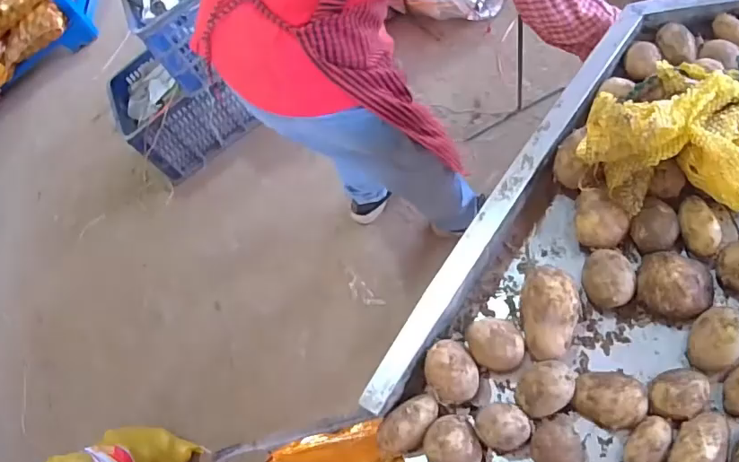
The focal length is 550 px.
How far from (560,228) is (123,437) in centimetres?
117.7

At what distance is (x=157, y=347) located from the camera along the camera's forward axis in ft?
5.038

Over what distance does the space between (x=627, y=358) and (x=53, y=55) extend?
8.961ft

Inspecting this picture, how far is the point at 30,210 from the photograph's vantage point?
188.0cm

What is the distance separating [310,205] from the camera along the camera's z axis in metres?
1.545

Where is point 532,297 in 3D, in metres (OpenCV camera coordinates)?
(0.150, 0.060, 0.492)

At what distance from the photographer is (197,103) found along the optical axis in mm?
1521

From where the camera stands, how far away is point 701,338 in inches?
16.99

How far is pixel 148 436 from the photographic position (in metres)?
1.260

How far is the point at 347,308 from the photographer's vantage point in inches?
54.16

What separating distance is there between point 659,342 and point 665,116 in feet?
0.741

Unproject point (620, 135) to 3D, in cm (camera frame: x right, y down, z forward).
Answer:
(22.0, -9.5, 46.0)

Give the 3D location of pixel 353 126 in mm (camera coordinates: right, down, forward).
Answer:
(-28, -160, 837)

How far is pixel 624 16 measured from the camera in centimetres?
59.0

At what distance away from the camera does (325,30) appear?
2.192 feet
